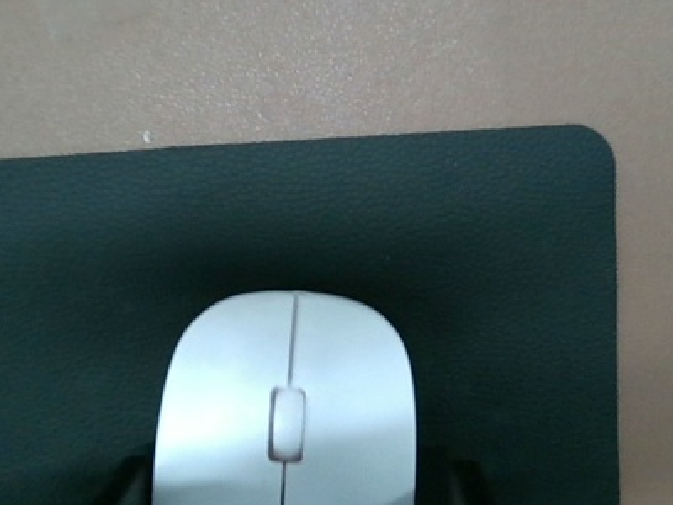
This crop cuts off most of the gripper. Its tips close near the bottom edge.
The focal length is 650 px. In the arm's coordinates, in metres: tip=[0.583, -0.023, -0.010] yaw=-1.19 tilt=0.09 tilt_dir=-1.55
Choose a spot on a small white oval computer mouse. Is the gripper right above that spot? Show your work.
Small white oval computer mouse: pixel (283, 468)
Spot straight below the gripper: (300, 486)
Offset right in the image ≈ -0.004 m
Offset up in the image ≈ 0.016 m
Image right, in the arm's axes = (cos(yaw), sin(yaw)) = (cos(-1.19), sin(-1.19)) = (0.372, -0.928)
Image up, in the arm's axes = (-sin(yaw), cos(yaw)) = (0.928, 0.372)
Move = offset right * image right + offset up * image up = -0.004 * (0.372, -0.928) + 0.016 * (0.928, 0.372) = (0.013, 0.010) m
New position = tip + move = (0.583, -0.023) + (0.013, 0.010) = (0.596, -0.013) m
Distance to move = sqrt(0.013^2 + 0.010^2) = 0.016 m
Lined up (within 0.02 m)? 0.016 < 0.02, so yes
